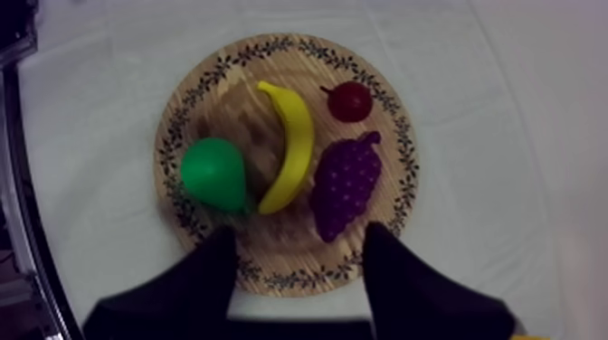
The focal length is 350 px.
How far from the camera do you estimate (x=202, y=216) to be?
0.358m

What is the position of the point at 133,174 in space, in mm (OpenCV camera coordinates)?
(-198, 3, 350)

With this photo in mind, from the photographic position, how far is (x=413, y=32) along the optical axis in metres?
0.456

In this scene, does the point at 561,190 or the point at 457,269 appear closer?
the point at 457,269

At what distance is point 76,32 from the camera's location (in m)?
0.344

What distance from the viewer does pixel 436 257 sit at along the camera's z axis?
0.428 meters

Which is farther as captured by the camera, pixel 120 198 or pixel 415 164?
pixel 415 164

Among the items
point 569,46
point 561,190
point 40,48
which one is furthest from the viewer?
point 561,190

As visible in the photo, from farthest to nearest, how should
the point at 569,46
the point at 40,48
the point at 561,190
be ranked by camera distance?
the point at 561,190 > the point at 569,46 > the point at 40,48

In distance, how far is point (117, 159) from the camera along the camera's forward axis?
347 mm

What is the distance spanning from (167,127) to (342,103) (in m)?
0.194

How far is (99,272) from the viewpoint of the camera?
32.7 centimetres

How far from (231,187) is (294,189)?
66 millimetres

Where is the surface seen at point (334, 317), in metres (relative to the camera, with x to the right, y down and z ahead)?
(0.024, 0.171, 0.385)

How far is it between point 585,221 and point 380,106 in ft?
1.290

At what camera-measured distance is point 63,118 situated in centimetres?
33.4

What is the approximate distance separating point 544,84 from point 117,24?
60.9cm

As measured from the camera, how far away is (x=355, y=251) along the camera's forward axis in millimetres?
392

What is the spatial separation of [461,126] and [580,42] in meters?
0.234

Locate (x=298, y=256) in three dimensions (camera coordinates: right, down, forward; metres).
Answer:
(-0.017, 0.093, 0.379)

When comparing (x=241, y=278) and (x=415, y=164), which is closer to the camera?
(x=241, y=278)

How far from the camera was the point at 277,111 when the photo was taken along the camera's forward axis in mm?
386

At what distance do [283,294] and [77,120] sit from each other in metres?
0.310
